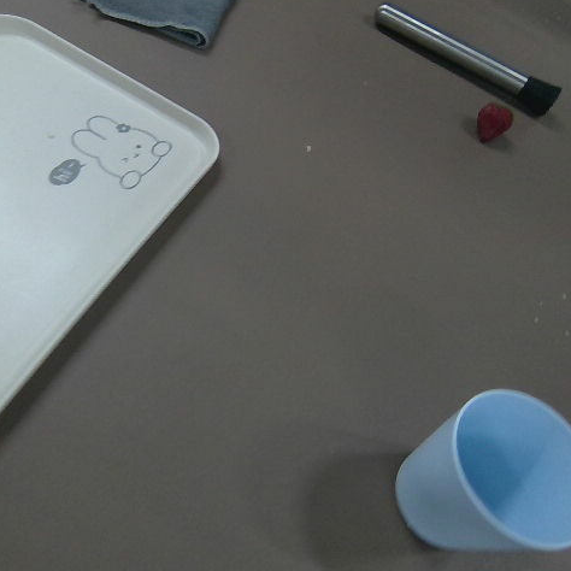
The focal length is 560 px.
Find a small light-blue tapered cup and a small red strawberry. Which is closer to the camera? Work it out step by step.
Small light-blue tapered cup: pixel (502, 480), depth: about 31.8 cm
Small red strawberry: pixel (494, 118), depth: about 52.3 cm
Compare the depths: 31.8 < 52.3
Closer: small light-blue tapered cup
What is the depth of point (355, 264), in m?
0.416
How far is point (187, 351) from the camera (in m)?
0.345
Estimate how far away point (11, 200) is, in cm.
36.9
